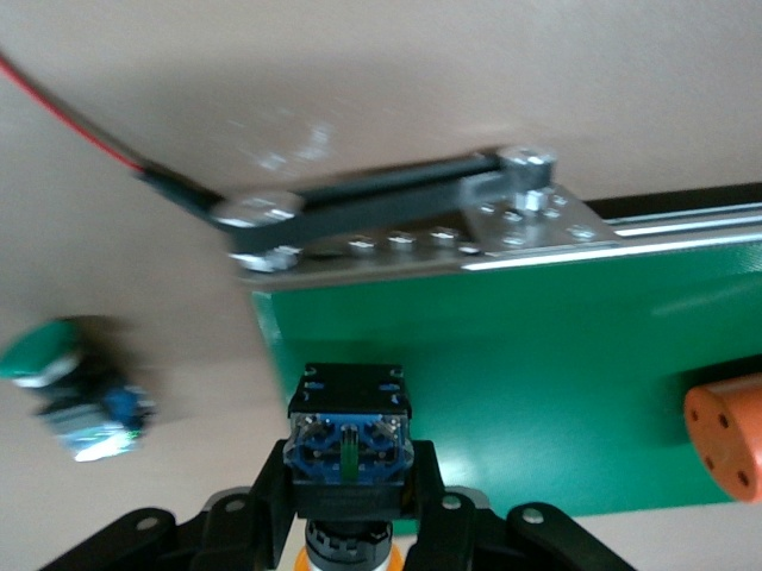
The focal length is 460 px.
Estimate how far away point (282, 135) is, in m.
0.201
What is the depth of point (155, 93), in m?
0.191
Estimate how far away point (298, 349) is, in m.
0.176
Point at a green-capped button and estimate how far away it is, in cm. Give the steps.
Position in the image: (66, 381)
Edges: (45, 322), (108, 457)
Size in pixels = √((108 − 45)² + (457 − 322)²) = 149 px
Real size ≈ 8.3 cm
Distance from the camera = focal length × real size / size in pixels = 460 × 8.3 / 149 = 25.6 cm
